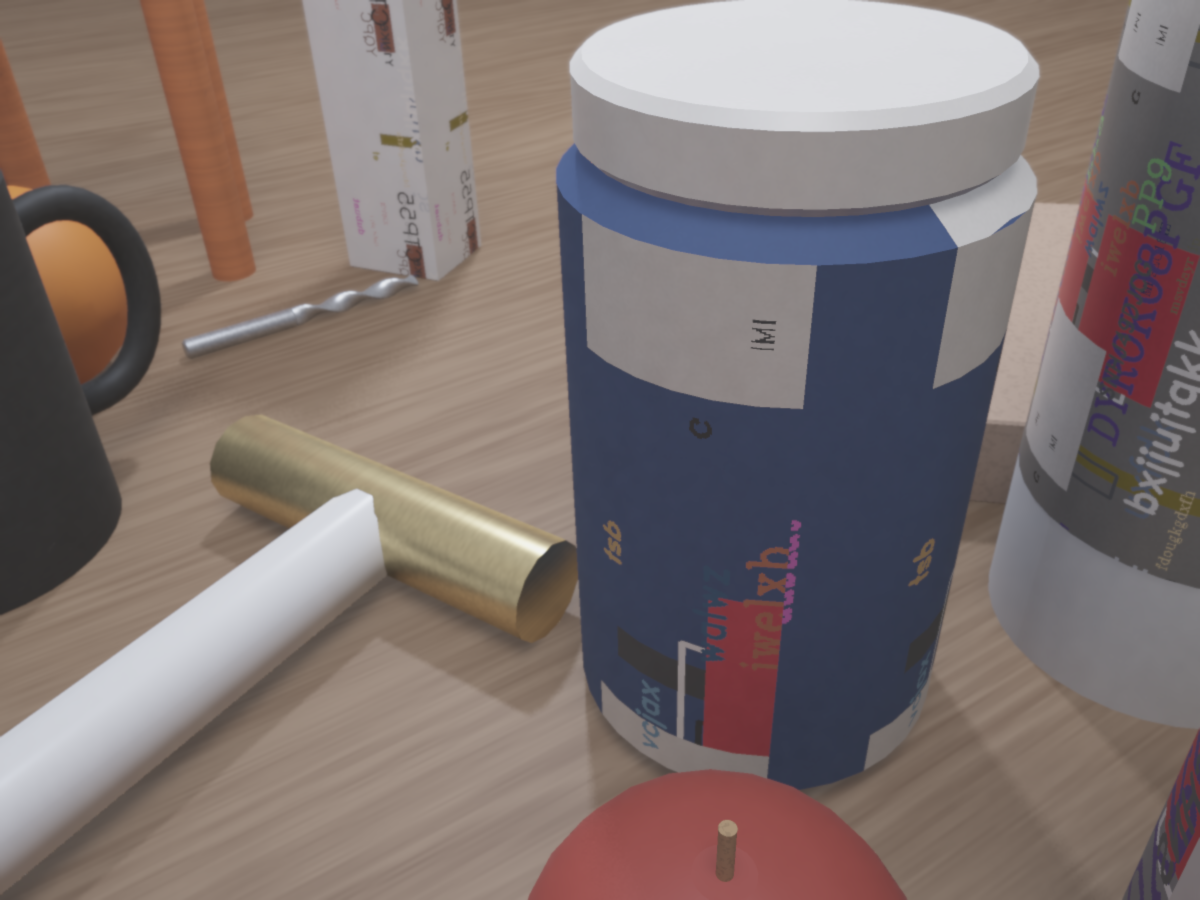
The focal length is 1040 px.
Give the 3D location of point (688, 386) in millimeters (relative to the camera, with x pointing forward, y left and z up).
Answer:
(164, -14, 10)

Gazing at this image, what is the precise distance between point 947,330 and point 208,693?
0.563 ft

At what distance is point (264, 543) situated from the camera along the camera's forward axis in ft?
0.97

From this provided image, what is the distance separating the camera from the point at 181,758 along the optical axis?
23.3 centimetres

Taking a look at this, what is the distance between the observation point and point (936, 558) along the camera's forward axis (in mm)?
193

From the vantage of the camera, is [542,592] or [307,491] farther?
[307,491]

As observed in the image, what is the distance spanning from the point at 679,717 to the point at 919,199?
4.44 inches

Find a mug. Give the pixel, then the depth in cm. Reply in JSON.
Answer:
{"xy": [48, 400], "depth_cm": 26.9}

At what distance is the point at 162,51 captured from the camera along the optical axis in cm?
38.6

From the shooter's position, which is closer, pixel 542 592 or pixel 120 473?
pixel 542 592

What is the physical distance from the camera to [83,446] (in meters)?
0.28

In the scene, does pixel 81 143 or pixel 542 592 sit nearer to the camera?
pixel 542 592

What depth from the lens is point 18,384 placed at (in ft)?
0.85

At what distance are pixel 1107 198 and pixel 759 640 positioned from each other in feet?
0.35

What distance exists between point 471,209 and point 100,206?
0.577 feet

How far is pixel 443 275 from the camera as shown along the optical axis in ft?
1.43

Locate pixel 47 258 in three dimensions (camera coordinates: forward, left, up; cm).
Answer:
(32.7, 17.4, 6.0)

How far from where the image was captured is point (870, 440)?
16.6 centimetres
